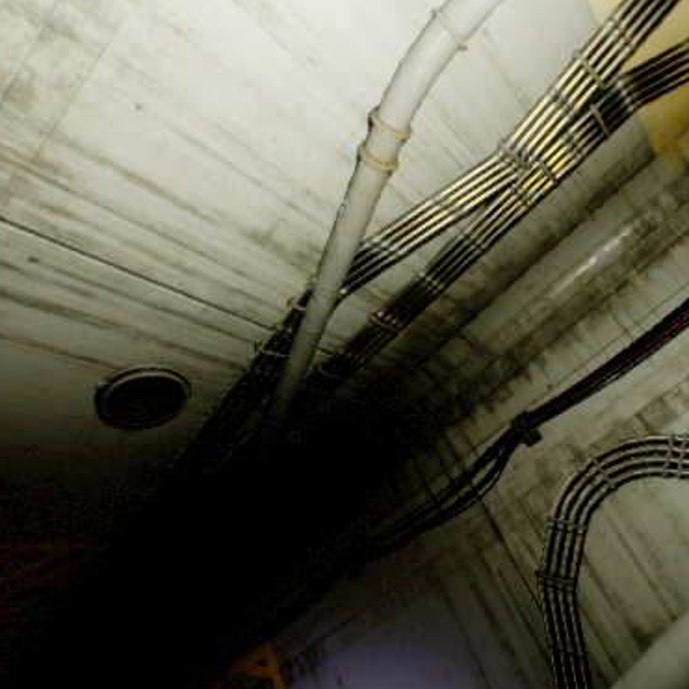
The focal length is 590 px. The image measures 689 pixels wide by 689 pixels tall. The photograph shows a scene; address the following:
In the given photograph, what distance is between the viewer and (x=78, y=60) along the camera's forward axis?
3.89m

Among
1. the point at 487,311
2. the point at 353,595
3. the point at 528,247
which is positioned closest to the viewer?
the point at 528,247

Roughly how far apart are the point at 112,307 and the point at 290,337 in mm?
1550

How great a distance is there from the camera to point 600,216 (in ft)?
21.1

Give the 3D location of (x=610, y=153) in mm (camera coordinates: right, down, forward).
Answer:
(2630, -1843, 5837)

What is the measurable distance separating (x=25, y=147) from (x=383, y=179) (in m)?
2.33

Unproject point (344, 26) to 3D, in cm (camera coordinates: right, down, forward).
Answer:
(5, -201, 422)

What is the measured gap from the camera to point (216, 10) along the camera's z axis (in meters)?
3.92

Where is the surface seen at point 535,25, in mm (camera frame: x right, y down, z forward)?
(1455, -2328, 4633)

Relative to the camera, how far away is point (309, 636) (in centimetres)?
780

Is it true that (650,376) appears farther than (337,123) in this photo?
Yes

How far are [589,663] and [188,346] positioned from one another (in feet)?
16.4

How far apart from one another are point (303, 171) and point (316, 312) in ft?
4.23

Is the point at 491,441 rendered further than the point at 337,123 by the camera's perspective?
Yes

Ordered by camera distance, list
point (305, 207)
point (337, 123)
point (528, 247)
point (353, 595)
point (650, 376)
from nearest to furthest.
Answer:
point (337, 123) → point (305, 207) → point (650, 376) → point (528, 247) → point (353, 595)

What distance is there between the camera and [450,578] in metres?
6.65

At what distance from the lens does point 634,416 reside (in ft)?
19.1

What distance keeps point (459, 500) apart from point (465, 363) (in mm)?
1711

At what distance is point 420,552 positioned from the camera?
7.03 m

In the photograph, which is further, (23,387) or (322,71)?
(23,387)

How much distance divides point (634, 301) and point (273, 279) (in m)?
3.79

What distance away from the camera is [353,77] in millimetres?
4469

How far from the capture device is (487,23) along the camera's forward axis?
14.8ft
